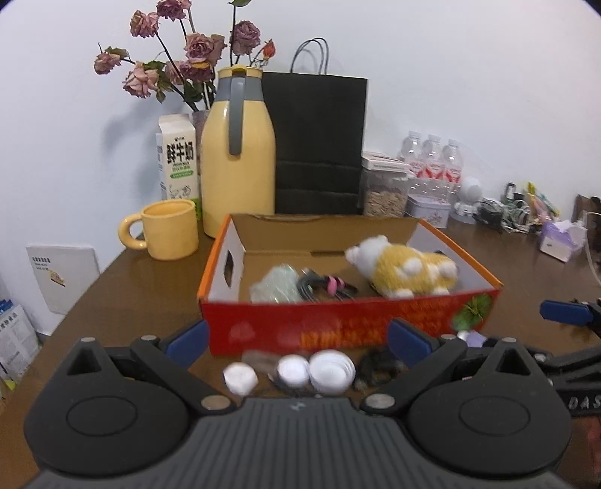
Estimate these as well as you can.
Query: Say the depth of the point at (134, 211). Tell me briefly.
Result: Around 72.6 cm.
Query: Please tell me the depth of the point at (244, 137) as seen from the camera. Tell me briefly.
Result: About 42.3 cm from the camera.
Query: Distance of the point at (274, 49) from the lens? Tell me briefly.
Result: 39.5 cm from the camera.
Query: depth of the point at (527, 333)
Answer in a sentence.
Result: It's 28.5 cm away.
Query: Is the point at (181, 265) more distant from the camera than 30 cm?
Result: yes
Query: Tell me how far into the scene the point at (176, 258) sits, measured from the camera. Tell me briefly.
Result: Around 42.9 cm.
